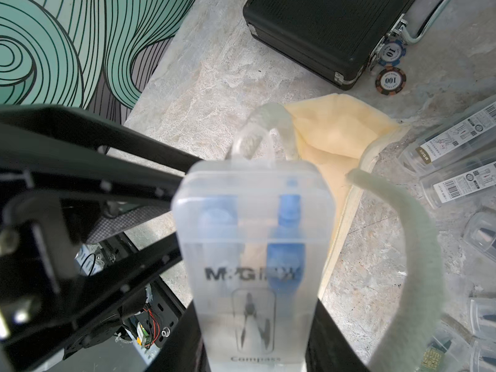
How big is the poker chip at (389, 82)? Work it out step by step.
Actual span ≈ 4.2 cm
Opposite edges: (384, 94), (397, 68)
Apparent span = sqrt((397 - 384)^2 + (94 - 68)^2) = 29 px
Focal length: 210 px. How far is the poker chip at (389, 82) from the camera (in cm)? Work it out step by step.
Distance = focal length * actual span / apparent span = 210 * 4.2 / 29 = 30.4 cm
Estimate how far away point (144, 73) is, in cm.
49.3
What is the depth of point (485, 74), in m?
0.28
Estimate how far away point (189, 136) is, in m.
0.41
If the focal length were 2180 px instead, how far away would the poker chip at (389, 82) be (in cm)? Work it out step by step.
Distance = focal length * actual span / apparent span = 2180 * 4.2 / 29 = 315.7 cm
